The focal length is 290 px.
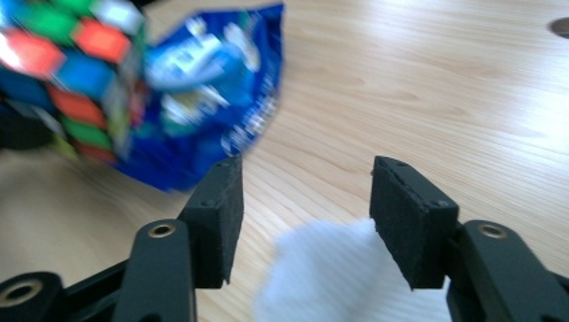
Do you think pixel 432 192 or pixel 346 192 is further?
pixel 346 192

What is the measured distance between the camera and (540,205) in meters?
0.16

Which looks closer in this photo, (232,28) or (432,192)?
(432,192)

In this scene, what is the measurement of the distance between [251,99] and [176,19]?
28.1 cm

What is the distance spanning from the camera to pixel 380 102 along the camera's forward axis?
242 mm

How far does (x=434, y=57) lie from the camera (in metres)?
0.27

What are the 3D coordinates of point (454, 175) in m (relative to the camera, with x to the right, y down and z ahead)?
(0.109, 0.009, 0.185)

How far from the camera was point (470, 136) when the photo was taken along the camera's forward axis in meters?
0.20

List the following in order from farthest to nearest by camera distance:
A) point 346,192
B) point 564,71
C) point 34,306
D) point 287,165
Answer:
point 564,71 > point 287,165 > point 346,192 > point 34,306

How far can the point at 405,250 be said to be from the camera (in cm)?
7.9

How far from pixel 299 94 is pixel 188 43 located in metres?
0.11

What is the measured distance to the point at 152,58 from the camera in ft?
0.84

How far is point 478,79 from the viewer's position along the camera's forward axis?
0.24 m

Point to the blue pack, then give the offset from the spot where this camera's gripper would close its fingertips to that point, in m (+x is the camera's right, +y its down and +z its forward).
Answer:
[216, 101], offset (-0.059, -0.052, 0.109)

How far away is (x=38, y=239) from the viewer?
0.20 meters

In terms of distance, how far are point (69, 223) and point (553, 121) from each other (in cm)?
34.9

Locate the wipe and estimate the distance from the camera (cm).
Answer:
(336, 275), 15.4 cm

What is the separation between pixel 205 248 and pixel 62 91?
118 mm

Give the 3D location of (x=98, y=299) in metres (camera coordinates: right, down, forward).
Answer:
(-0.039, 0.029, 0.061)
